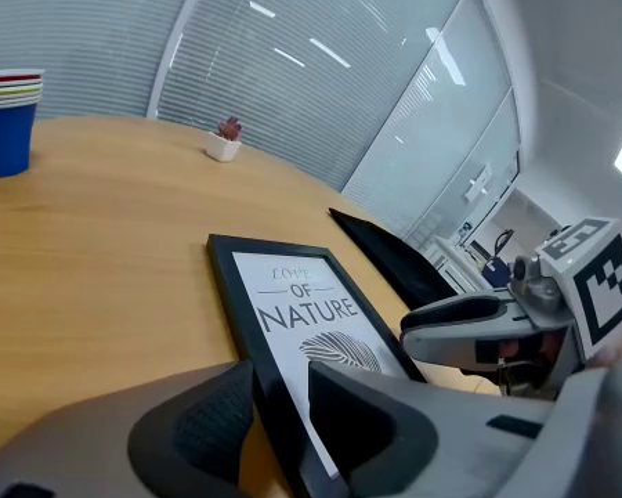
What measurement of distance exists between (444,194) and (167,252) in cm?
243.0

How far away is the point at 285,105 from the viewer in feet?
2.879

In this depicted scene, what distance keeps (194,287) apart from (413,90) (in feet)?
5.070

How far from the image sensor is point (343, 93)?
94.5cm

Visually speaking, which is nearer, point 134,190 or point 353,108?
point 134,190

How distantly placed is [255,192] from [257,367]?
0.293 meters

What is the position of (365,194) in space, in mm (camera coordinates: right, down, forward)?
(397, -395, 1488)

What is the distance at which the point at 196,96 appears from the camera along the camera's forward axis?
2.227 ft

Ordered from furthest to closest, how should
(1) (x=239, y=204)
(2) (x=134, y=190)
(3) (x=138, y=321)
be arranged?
1. (1) (x=239, y=204)
2. (2) (x=134, y=190)
3. (3) (x=138, y=321)

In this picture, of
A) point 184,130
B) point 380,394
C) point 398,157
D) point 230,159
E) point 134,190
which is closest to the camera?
point 380,394

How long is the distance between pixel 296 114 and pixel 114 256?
1052 millimetres

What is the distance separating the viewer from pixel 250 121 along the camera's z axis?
85.6 cm

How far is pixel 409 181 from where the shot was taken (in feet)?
5.300

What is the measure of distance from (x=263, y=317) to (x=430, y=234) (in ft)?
8.925

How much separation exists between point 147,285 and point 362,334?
0.182 m

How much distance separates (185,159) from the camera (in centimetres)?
31.4

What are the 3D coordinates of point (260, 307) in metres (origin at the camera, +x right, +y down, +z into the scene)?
(-0.036, 0.043, 0.145)

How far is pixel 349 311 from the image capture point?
0.653ft

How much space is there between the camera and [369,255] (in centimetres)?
37.6

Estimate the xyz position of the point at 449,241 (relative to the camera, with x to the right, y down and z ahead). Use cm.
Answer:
(115.3, -7.5, 160.0)

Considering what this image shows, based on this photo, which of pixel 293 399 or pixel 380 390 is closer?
pixel 380 390

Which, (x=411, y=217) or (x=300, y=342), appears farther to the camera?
(x=411, y=217)

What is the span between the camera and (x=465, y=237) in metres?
1.503
